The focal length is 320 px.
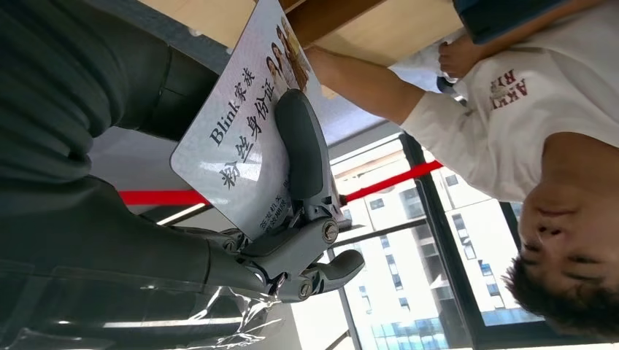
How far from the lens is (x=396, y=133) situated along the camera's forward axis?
126.63 inches

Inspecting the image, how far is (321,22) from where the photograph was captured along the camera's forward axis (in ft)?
0.853
